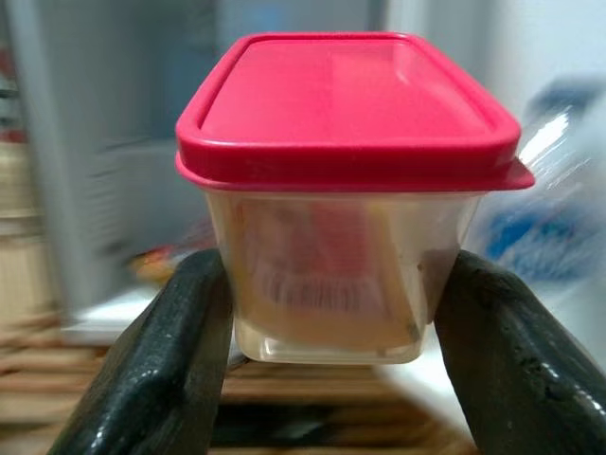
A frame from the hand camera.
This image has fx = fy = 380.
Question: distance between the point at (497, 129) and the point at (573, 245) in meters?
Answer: ~0.230 m.

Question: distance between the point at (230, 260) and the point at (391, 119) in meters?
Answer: ~0.043 m.

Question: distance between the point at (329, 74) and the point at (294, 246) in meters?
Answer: ~0.047 m.

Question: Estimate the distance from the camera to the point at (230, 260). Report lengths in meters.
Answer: ~0.083 m.

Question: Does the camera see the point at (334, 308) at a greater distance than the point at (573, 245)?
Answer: No.

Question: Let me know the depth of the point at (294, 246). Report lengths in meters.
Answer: ~0.079 m.

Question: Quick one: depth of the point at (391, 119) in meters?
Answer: ~0.071 m.

